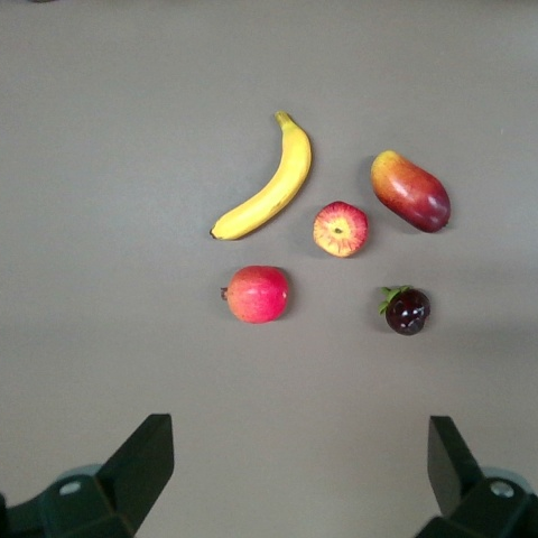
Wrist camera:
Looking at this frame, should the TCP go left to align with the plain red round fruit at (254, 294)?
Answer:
yep
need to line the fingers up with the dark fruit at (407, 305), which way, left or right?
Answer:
Going by the photo, right.
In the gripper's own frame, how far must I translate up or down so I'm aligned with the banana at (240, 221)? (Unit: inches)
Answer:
Shift 3.7 in up.
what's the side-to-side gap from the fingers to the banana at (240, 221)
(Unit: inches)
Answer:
Roughly 4.1 in left for the banana at (240, 221).
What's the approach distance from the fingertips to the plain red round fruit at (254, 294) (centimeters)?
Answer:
38.3 cm from the fingertips.
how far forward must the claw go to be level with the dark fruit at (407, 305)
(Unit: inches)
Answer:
Close to 15.2 in.
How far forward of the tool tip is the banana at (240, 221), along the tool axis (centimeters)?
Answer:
About 41.6 cm, forward only.
